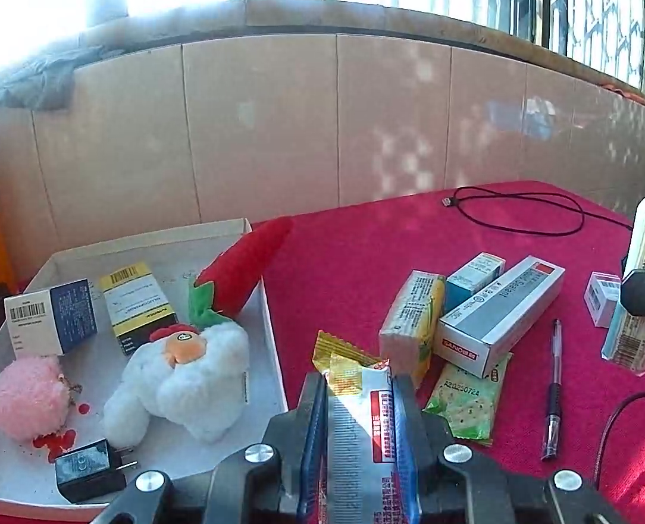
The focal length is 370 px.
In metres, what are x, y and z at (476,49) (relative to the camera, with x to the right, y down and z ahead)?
(0.266, -0.393, 0.541)

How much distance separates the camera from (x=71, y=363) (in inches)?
9.92

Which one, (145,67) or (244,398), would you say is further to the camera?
(145,67)

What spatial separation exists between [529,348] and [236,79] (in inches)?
16.74

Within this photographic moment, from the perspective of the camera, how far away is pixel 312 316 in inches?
12.30

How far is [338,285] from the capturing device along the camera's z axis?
35.0 cm

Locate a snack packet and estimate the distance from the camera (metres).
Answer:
[358, 455], 0.096 metres

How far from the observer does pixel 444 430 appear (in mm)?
86

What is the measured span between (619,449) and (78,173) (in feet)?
1.92

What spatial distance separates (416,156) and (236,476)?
547mm

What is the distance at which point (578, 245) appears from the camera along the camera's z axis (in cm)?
40.1

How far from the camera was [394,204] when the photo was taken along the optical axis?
1.741ft

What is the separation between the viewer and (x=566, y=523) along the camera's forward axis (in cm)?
4.5

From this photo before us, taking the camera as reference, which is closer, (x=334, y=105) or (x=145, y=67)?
(x=145, y=67)

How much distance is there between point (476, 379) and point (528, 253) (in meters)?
0.24

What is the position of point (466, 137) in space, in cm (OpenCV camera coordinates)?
(24.0, -21.7, 56.6)

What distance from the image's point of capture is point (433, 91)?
1.663 feet

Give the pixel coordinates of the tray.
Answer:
(261, 313)
